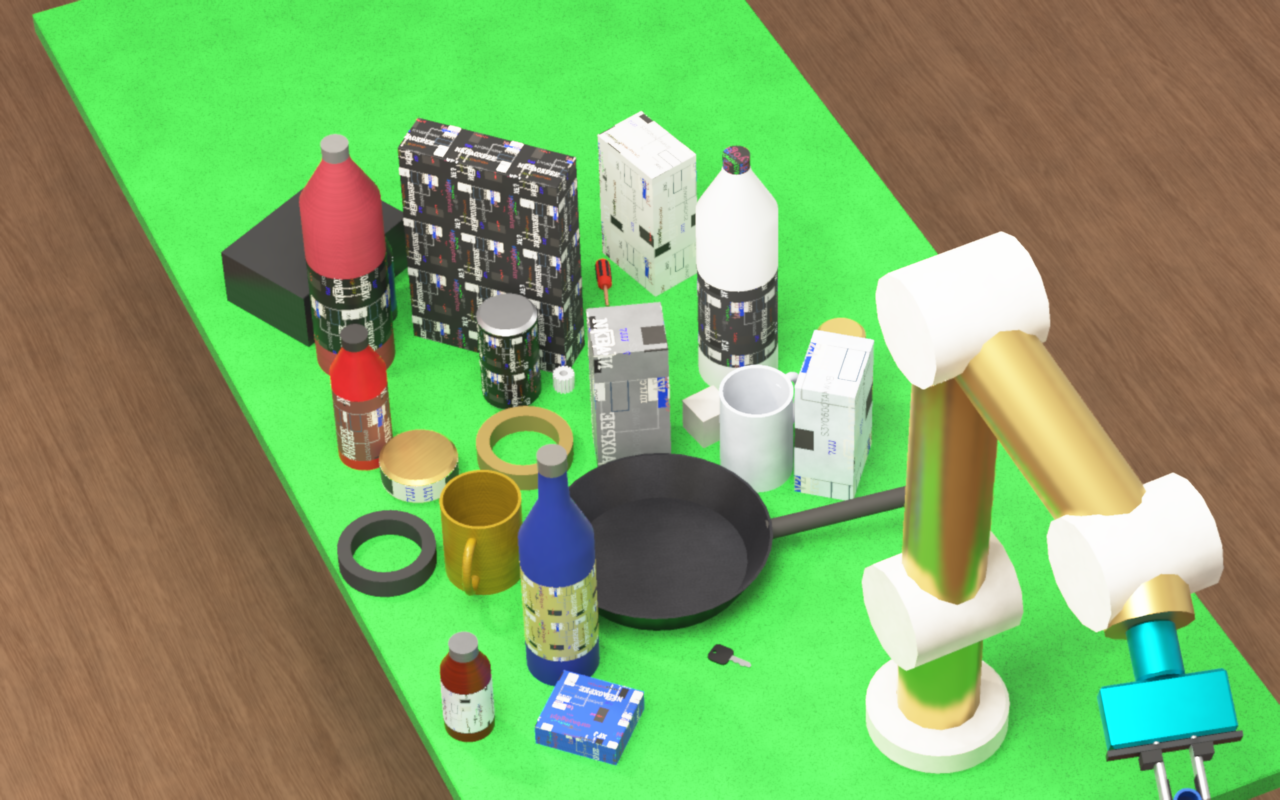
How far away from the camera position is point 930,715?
3.954 meters

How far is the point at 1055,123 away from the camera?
594.0 cm

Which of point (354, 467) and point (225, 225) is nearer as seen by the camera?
point (354, 467)

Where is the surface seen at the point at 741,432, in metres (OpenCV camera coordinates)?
(0.108, 0.034, 4.199)

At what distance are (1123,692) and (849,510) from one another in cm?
66.6

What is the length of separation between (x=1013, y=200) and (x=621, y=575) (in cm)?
180.8

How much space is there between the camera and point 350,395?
421.6cm

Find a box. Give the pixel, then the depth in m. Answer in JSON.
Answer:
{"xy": [833, 415], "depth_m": 4.160}

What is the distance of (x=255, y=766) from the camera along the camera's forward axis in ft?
16.665

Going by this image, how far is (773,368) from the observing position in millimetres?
4229

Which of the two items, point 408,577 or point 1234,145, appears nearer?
point 408,577

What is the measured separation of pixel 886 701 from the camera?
3995mm

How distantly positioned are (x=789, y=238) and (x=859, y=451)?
402 millimetres

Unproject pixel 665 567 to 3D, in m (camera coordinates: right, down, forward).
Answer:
(0.027, 0.177, 4.177)

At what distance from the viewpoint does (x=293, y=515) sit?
212.45 inches

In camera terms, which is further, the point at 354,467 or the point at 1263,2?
the point at 1263,2

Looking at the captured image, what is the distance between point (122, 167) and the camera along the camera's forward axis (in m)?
4.661

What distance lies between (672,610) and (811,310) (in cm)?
48.4
